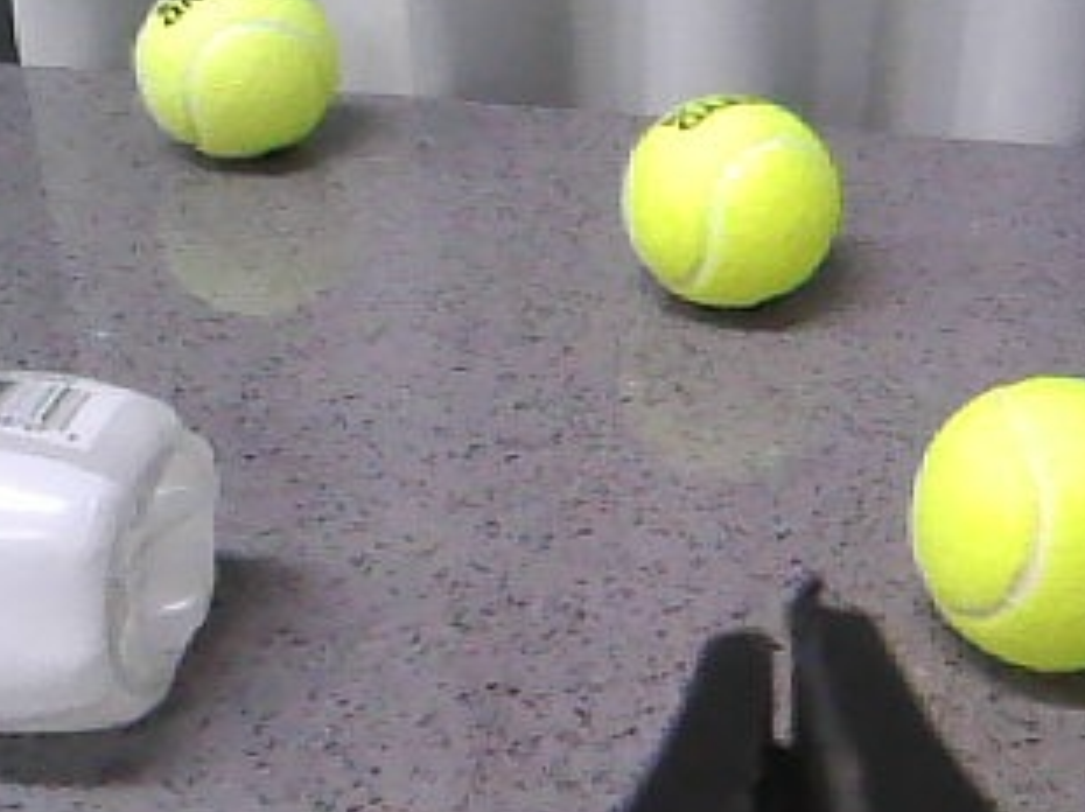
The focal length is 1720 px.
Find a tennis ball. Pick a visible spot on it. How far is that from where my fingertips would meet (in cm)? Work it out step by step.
Where the fingertips would meet: at (806, 751), depth ≈ 11.7 cm
Tennis ball: at (1058, 491), depth ≈ 36.8 cm
Forward = object depth − fingertip depth = 36.8 − 11.7 = 25.1 cm
Right of the fingertips ≈ 6.0 cm
Down from the fingertips ≈ 1.4 cm
Distance = √(forward² + right² + down²) = √(25.1² + 6.0² + 1.4²) = 25.8 cm
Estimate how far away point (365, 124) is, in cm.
66.4
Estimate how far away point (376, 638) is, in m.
0.40
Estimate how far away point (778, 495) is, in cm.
45.6
